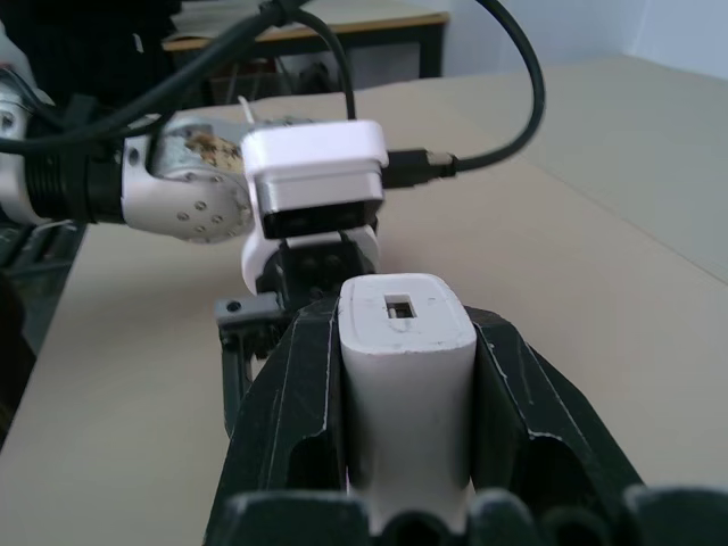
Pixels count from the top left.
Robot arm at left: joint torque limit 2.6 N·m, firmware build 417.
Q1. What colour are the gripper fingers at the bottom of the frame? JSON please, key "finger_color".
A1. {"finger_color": "black"}

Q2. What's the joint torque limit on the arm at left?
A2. The joint torque limit is 2.6 N·m.

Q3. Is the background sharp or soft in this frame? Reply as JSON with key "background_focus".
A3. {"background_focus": "soft"}

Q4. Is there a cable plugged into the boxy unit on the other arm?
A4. Yes, a cable is plugged into its side.

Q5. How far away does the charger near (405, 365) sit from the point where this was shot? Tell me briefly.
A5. Estimated at 6.8 centimetres.

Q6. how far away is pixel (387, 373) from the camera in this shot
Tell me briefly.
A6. Looks like 6.8 centimetres.

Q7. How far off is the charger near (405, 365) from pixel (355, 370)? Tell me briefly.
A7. Approximately 0.8 centimetres.

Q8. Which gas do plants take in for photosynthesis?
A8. Carbon dioxide

